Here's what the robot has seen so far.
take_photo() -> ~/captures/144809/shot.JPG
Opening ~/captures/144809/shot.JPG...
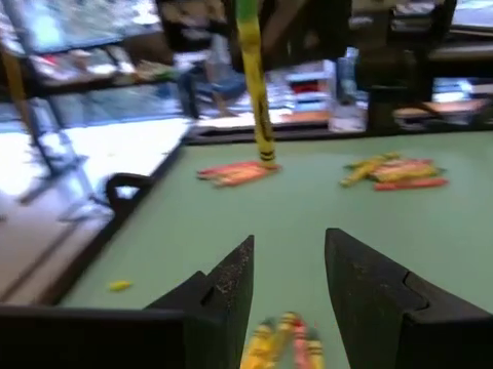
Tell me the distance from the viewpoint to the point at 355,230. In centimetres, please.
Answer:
37.3 centimetres
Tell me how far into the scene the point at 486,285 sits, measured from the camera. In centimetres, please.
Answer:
28.5 centimetres
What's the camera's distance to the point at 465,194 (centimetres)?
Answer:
39.7 centimetres
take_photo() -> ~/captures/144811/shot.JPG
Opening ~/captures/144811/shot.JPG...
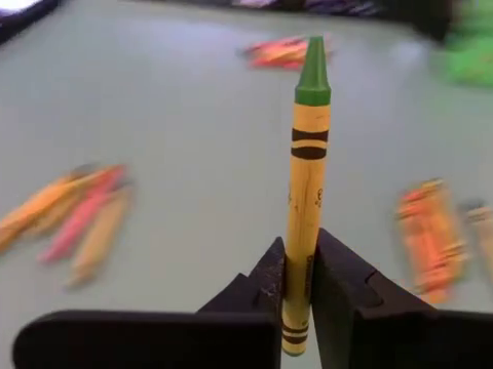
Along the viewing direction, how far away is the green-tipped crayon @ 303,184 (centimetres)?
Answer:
8.0 centimetres
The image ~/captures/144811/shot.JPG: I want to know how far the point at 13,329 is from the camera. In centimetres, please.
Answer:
19.4 centimetres
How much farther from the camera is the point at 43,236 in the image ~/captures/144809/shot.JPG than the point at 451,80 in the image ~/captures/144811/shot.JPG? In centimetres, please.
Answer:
163.7 centimetres
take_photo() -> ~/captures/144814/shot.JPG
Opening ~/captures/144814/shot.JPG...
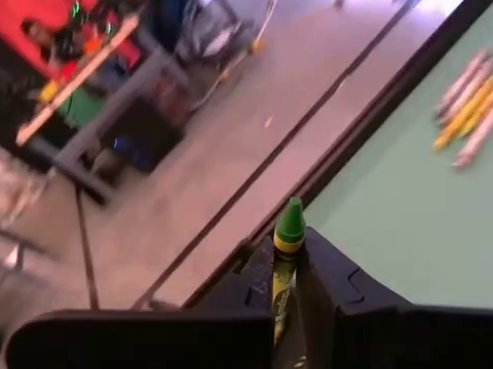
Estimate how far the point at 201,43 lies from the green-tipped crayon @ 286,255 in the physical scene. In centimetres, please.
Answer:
273.4 centimetres
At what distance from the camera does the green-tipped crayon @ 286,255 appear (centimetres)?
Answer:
8.3 centimetres
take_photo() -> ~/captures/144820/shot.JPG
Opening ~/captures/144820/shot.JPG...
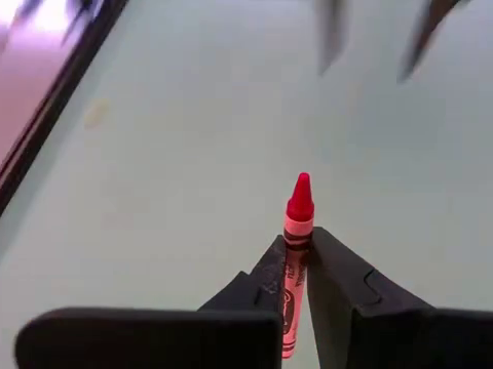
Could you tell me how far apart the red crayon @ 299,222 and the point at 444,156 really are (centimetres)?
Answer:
22.9 centimetres
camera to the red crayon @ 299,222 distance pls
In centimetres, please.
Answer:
9.3 centimetres
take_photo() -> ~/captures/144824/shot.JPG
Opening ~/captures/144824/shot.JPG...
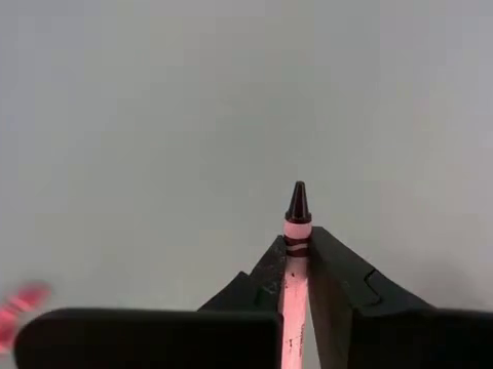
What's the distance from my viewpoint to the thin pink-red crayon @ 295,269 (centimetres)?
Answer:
8.9 centimetres
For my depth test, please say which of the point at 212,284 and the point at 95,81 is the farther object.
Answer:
The point at 212,284
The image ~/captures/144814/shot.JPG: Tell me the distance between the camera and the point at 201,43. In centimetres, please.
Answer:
256.0 centimetres
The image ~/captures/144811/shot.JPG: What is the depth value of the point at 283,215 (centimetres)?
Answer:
25.5 centimetres
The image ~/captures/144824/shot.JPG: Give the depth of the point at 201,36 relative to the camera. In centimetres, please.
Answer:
16.4 centimetres
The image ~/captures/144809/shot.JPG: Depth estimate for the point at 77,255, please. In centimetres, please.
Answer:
38.3 centimetres
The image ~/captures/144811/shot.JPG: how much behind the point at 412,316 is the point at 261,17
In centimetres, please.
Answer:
46.2 centimetres
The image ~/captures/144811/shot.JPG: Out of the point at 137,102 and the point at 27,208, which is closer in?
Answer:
The point at 27,208
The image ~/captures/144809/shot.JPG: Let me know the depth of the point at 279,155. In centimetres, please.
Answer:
56.4 centimetres
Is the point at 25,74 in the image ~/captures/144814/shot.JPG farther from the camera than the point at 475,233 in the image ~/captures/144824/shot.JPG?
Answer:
Yes
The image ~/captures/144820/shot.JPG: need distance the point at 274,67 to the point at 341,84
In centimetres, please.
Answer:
7.4 centimetres
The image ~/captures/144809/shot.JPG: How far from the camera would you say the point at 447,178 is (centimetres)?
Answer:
43.0 centimetres
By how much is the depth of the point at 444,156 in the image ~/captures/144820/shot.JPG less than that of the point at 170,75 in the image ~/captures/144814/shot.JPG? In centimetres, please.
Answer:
209.6 centimetres
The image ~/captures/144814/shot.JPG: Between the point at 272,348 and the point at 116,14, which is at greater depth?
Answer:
The point at 116,14
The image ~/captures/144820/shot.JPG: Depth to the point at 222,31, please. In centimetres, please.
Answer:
39.8 centimetres
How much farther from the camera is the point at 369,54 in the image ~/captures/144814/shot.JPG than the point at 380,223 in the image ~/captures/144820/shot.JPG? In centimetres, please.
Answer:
154.3 centimetres
